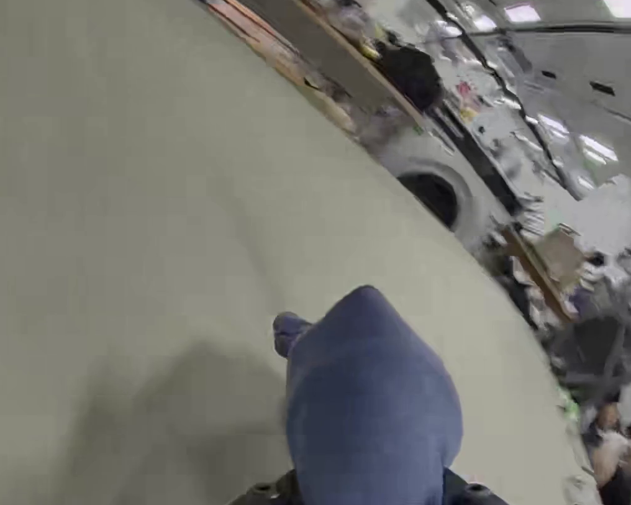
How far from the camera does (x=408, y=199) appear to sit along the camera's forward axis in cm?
96.5

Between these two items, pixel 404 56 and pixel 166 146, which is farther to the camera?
pixel 404 56

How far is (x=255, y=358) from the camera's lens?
0.740 ft

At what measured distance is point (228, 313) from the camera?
23.4 centimetres

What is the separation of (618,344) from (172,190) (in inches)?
62.26

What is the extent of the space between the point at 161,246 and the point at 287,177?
0.24 meters

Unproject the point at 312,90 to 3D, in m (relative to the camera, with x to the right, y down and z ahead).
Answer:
(-0.033, -0.731, 1.509)

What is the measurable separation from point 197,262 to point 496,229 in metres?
1.48

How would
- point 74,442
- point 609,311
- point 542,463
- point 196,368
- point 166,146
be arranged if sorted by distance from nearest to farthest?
point 74,442, point 196,368, point 166,146, point 542,463, point 609,311

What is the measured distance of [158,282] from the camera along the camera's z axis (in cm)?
20.9

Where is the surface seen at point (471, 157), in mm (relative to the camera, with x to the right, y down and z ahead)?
(594, -393, 1278)

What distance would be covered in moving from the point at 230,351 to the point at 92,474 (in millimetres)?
114

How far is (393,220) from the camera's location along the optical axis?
677mm

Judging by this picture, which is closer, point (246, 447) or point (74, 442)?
point (74, 442)

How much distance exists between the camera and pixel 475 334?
0.61 m

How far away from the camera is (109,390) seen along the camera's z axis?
0.15 metres

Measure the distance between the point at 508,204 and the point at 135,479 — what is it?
1.56 metres

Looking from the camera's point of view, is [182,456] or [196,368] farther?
[196,368]

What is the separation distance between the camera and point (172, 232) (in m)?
0.24

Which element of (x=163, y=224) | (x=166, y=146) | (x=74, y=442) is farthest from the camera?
(x=166, y=146)

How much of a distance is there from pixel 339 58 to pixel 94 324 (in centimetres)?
108.3

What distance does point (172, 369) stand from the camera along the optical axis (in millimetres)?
179

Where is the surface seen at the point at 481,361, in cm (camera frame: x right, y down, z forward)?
(28.9, 18.4, 54.8)
